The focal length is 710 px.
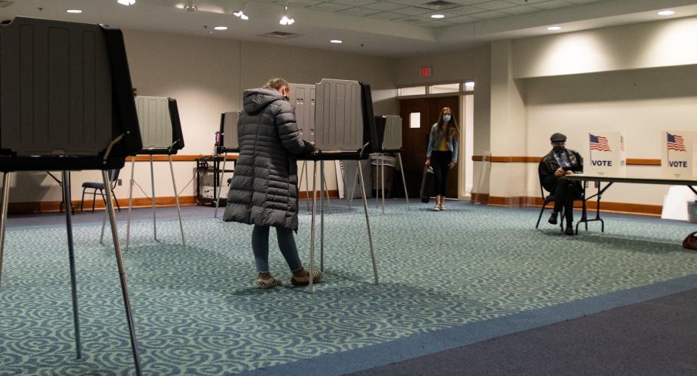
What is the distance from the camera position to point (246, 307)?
4689 mm

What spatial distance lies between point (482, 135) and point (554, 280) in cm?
865

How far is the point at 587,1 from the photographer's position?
11.2 meters

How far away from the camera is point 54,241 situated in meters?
7.79

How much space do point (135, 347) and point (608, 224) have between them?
28.1 feet

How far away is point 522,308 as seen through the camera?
4.78 metres

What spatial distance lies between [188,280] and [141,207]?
24.0 ft

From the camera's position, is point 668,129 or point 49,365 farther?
point 668,129

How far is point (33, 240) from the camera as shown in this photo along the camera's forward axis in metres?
7.84

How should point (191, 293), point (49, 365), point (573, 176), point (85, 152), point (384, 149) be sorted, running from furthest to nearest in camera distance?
point (384, 149)
point (573, 176)
point (191, 293)
point (49, 365)
point (85, 152)

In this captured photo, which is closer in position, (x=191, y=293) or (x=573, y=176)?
(x=191, y=293)

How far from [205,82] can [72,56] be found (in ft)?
35.0

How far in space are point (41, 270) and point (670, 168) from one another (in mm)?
6613

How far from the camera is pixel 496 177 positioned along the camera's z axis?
44.4ft

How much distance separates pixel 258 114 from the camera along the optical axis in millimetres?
5088

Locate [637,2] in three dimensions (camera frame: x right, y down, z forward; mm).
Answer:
(4263, -2746, 10760)

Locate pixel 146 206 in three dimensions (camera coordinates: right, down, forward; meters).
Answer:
(-3.62, 0.34, 12.58)

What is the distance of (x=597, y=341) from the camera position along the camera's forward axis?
13.1 feet

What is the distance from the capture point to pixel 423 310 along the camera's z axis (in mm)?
4654

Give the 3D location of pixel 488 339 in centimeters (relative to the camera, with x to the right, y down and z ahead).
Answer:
(78, 84, 398)

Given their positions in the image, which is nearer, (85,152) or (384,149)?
(85,152)

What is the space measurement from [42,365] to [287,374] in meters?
1.21

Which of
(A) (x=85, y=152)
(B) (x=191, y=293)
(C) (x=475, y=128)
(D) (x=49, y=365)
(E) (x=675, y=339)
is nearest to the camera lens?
(A) (x=85, y=152)
